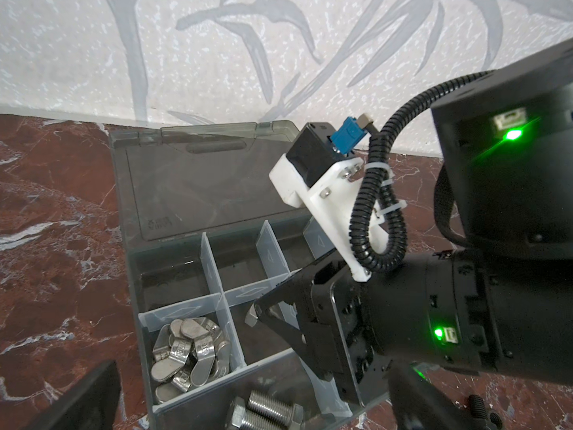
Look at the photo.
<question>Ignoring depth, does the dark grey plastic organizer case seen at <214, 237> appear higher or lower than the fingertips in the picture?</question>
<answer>higher</answer>
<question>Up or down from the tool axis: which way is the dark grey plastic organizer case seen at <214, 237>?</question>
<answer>down</answer>
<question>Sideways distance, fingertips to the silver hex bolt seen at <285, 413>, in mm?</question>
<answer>28 right</answer>
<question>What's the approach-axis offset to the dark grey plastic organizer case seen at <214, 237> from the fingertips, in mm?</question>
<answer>196</answer>
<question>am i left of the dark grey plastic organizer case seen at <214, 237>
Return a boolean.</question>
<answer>false</answer>
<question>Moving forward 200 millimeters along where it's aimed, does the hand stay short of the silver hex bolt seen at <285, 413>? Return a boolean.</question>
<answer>false</answer>
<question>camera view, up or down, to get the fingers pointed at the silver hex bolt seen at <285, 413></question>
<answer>down</answer>
